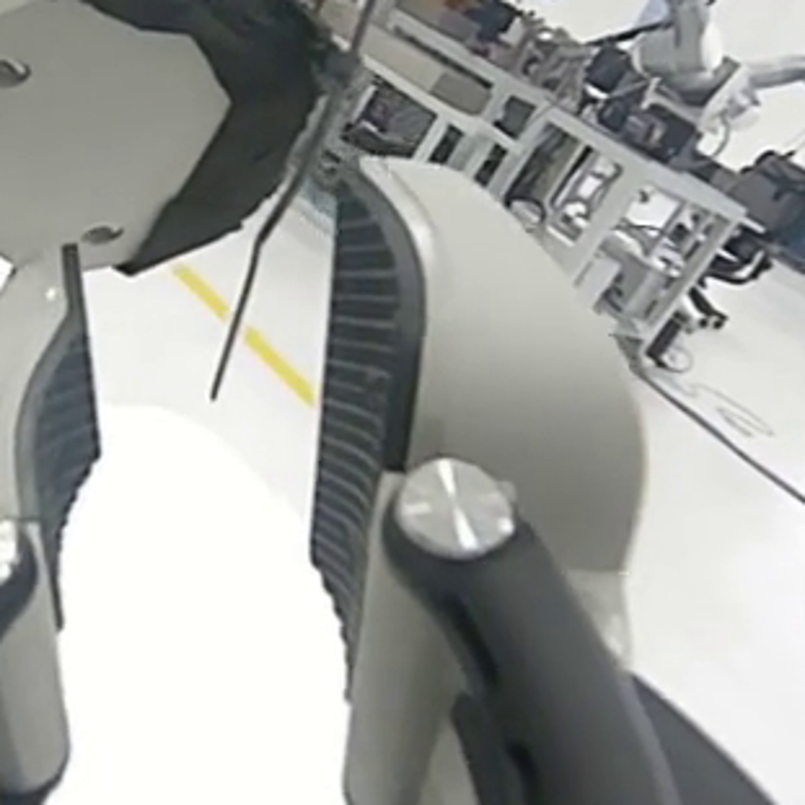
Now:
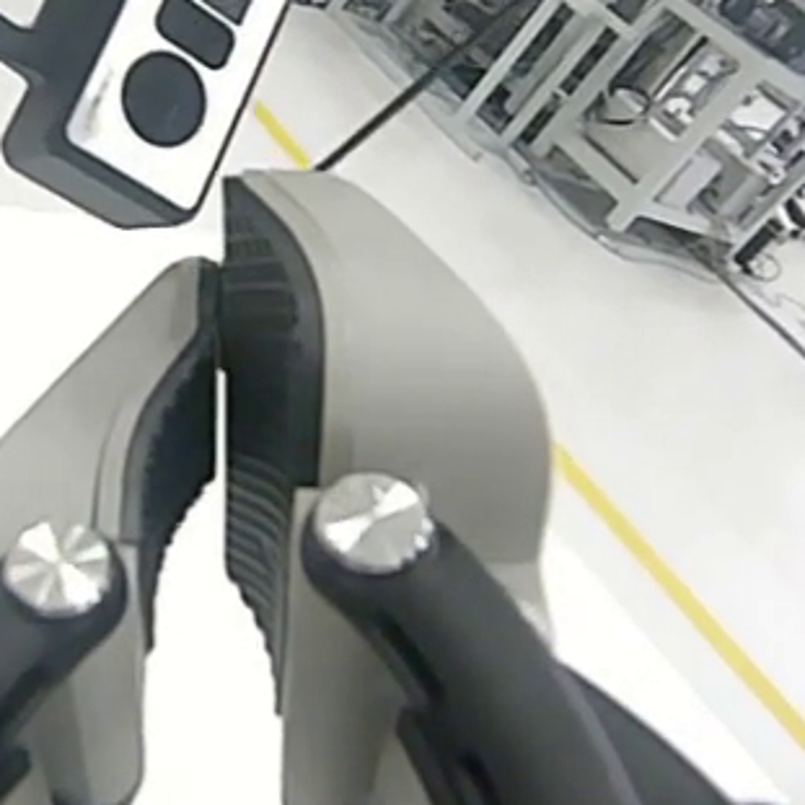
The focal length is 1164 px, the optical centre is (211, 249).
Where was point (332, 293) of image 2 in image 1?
moved
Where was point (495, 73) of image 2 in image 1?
hidden
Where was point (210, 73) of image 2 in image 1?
out of view
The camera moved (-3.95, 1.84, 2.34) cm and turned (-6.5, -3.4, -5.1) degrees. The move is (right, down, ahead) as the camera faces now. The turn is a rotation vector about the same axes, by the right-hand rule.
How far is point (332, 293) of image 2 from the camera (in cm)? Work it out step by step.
Same point in image 1: it moved, so can't triangulate
Estimated depth ≈ 10.1 cm
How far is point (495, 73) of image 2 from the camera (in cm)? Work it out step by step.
Same point in image 1: hidden, so can't triangulate
Estimated depth ≈ 430.5 cm
